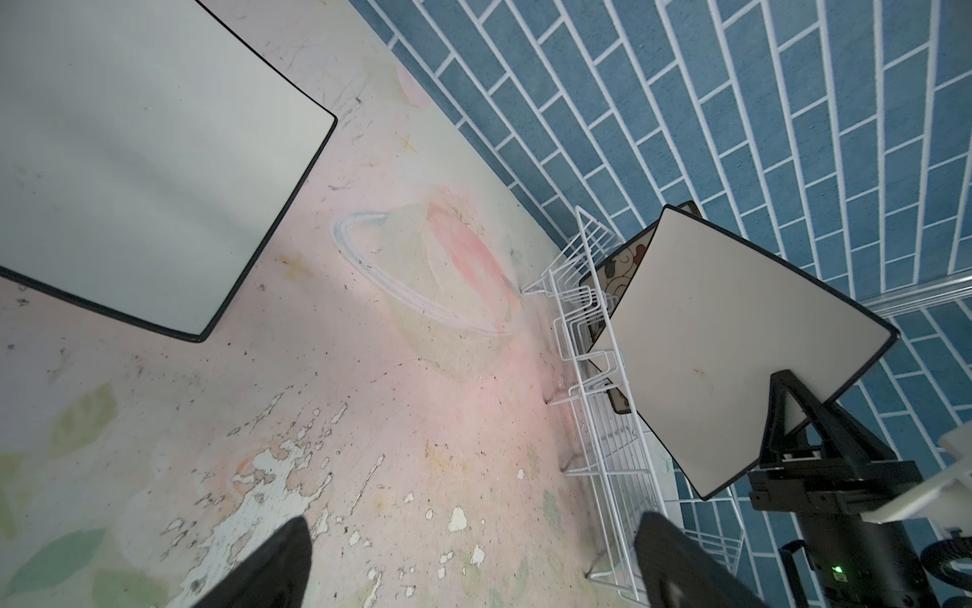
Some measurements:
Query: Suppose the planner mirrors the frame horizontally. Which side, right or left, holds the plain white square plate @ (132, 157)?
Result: Right.
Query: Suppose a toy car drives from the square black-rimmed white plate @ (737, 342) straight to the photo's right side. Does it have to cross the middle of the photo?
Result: No.
